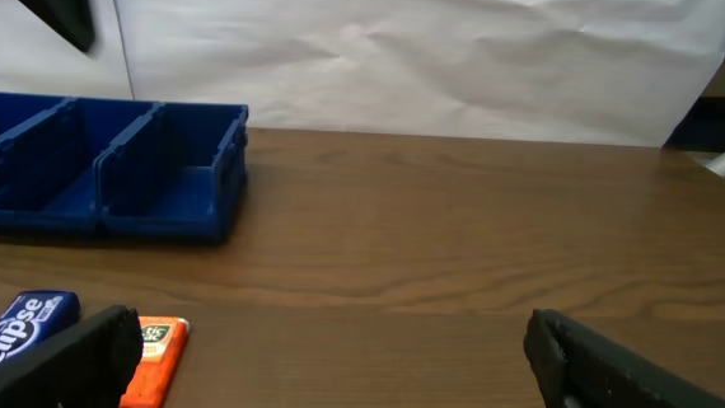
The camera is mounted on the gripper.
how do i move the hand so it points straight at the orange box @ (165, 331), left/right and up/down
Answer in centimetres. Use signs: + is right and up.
(-11.6, -14.3)

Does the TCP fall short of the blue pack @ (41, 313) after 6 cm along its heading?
yes

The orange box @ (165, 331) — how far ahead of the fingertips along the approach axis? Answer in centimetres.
12.0

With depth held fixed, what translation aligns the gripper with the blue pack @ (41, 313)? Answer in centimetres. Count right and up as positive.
(-19.6, -12.9)

